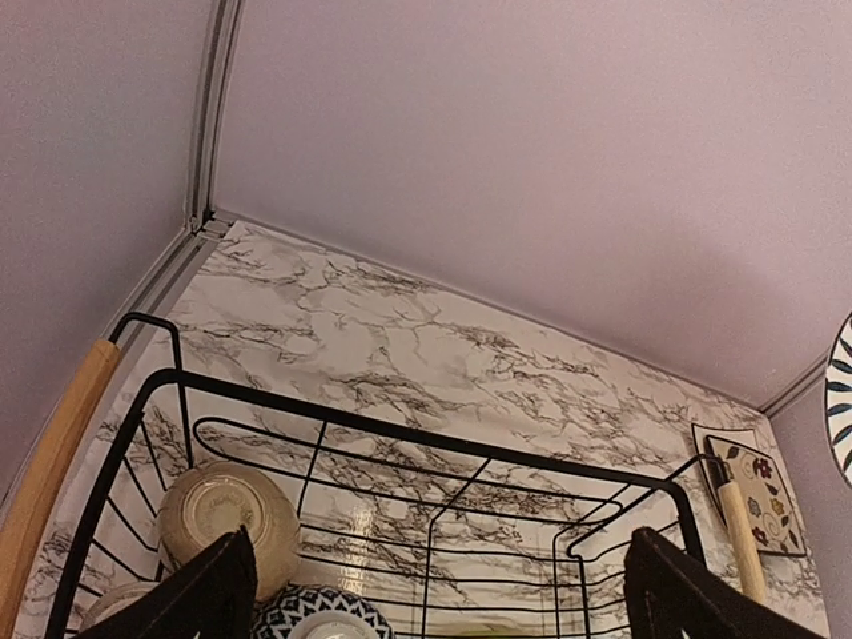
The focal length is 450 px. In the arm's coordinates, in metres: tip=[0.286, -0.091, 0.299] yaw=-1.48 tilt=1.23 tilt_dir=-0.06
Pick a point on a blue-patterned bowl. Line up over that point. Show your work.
Blue-patterned bowl: at (302, 611)
Where the gripper would land: (297, 636)
Gap right in the image ≈ -0.004 m
Gap up in the image ≈ 0.013 m
Image right, in the arm's axes = (cos(yaw), sin(yaw)) = (cos(-1.48), sin(-1.48)) = (0.091, -0.996)
Image up, in the arm's axes = (-sin(yaw), cos(yaw)) = (0.996, 0.091)
Move = gap right · image right + gap up · image up = -0.004 · (0.091, -0.996) + 0.013 · (0.996, 0.091) = (0.013, 0.005) m
Target = tip + move = (0.286, -0.091) + (0.013, 0.005) = (0.299, -0.086) m
Length of the move = √(0.013² + 0.005²) = 0.014 m
Lined up to begin with (within 0.02 m)? 0.014 < 0.02, so yes
